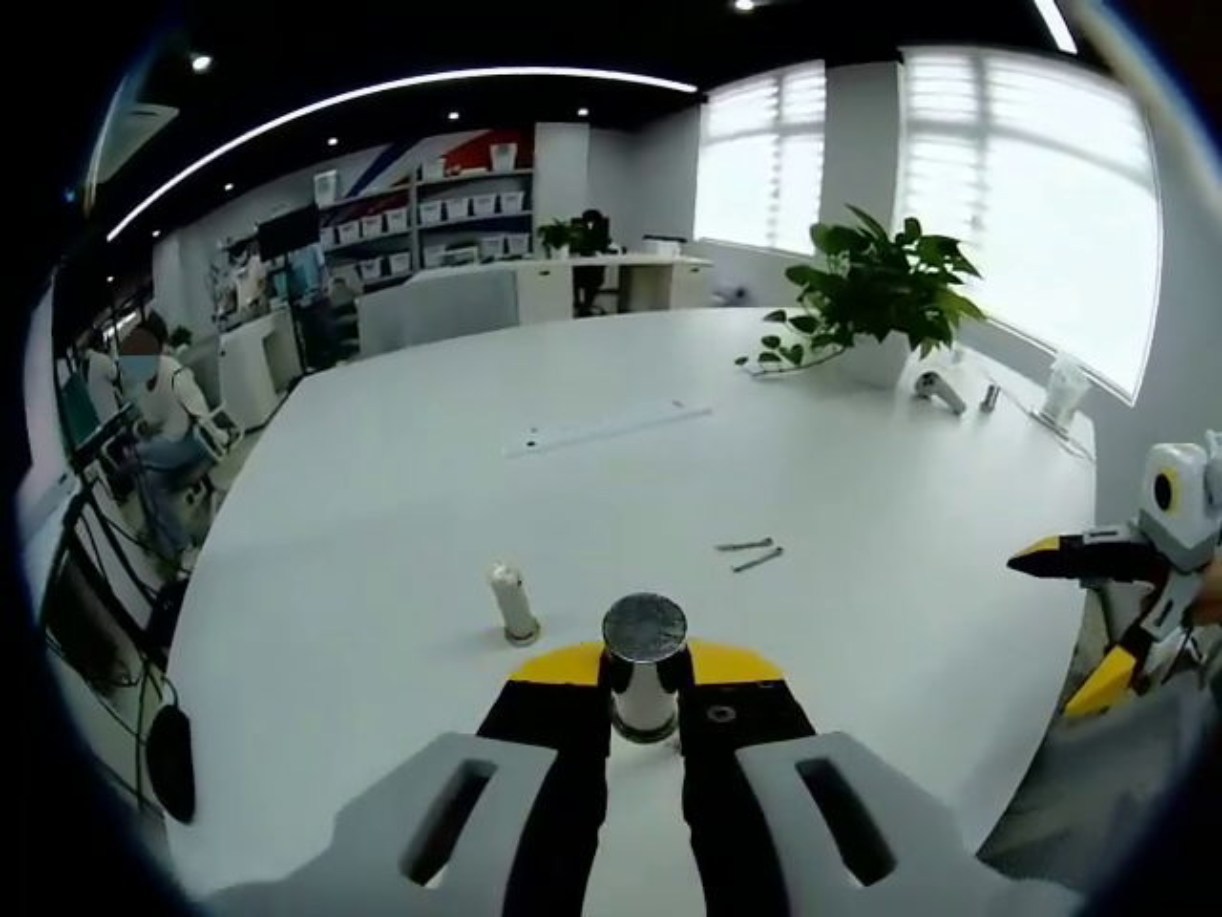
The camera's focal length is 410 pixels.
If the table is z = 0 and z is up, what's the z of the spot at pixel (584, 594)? Its height is 0 millimetres.
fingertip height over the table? The tips are 137 millimetres up.
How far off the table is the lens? The camera is at 250 millimetres.
